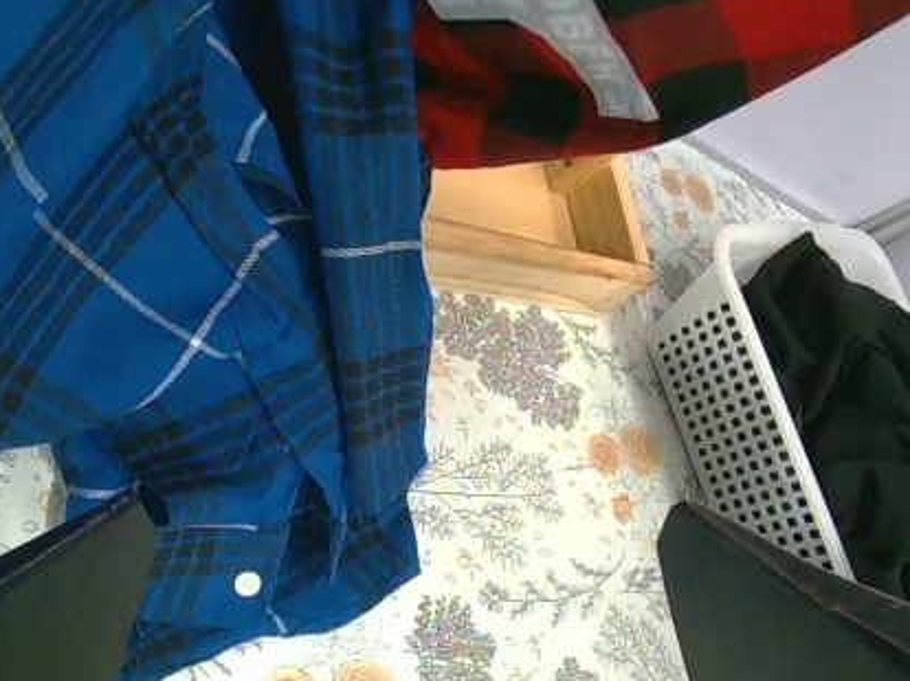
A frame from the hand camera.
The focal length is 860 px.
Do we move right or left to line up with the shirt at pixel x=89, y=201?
Left.
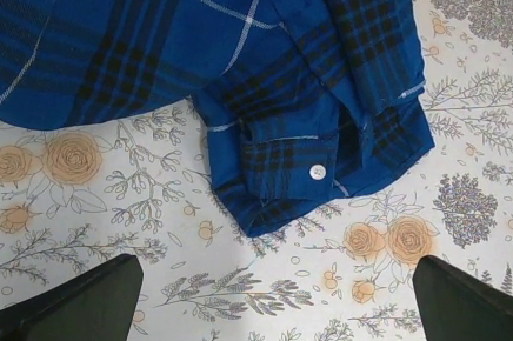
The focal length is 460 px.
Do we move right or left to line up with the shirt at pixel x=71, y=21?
Left.
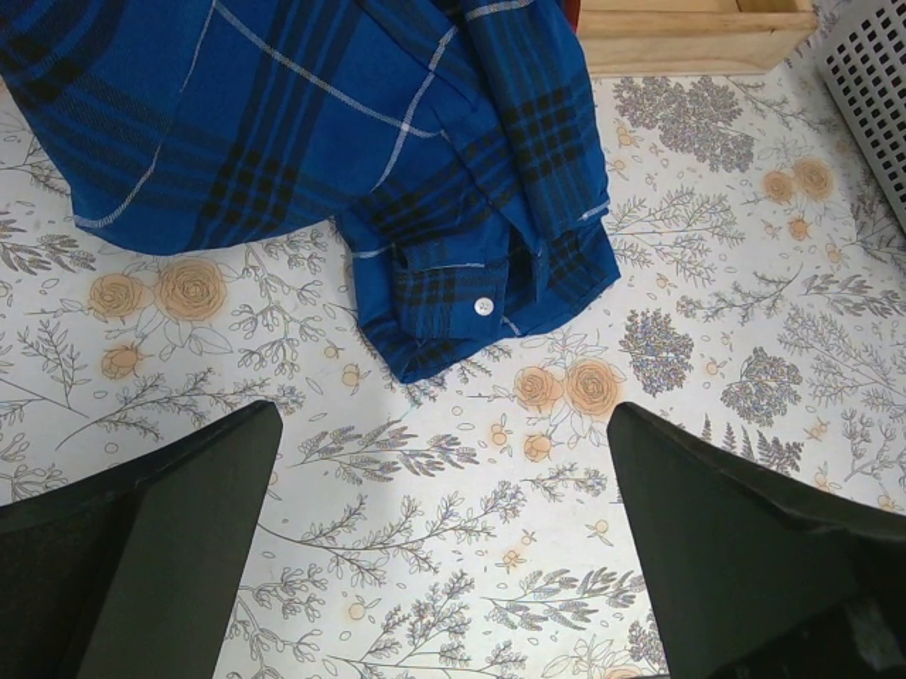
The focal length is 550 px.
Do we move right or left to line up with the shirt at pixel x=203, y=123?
Left.
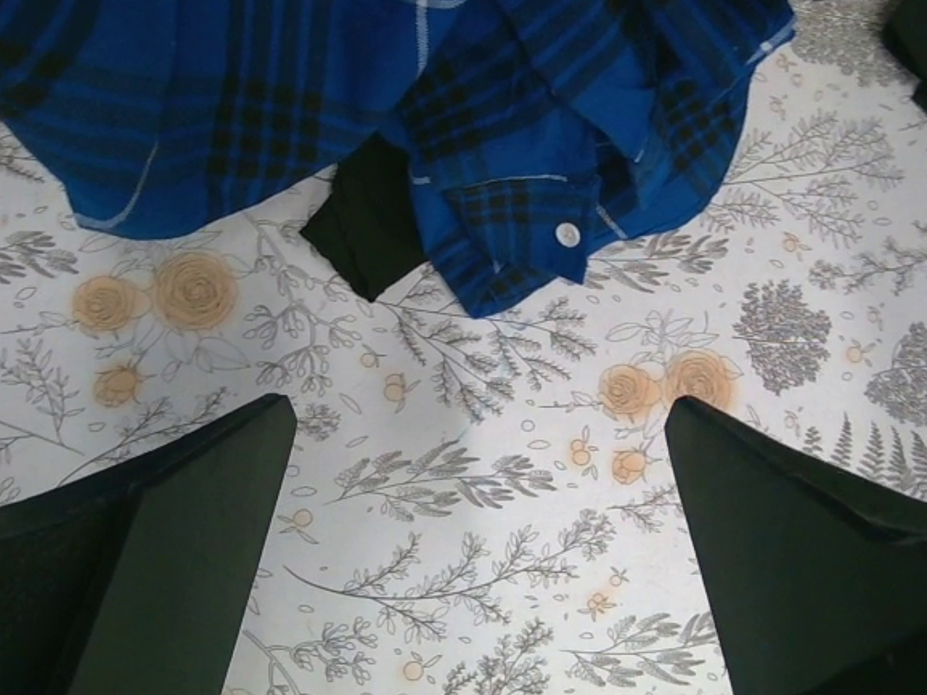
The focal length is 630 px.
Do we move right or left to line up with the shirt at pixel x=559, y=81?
Right.
